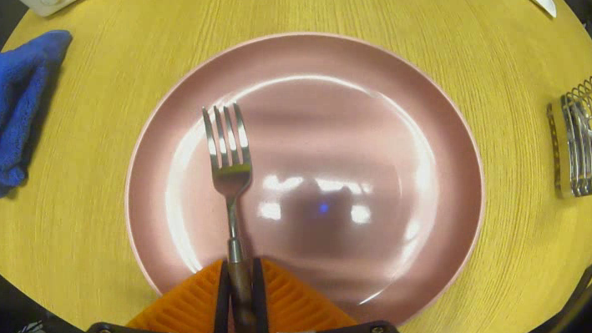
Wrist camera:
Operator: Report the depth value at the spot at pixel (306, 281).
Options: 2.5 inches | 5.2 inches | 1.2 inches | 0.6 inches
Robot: 5.2 inches
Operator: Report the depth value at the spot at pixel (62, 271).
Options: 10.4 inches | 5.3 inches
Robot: 5.3 inches
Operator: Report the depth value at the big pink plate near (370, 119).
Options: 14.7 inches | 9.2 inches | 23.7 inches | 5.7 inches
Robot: 5.7 inches
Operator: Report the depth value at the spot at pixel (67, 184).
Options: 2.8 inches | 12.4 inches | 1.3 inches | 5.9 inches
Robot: 5.9 inches
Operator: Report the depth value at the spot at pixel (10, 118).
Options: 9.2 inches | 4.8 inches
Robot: 4.8 inches
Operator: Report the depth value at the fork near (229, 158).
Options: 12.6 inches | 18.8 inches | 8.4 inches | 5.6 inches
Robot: 5.6 inches
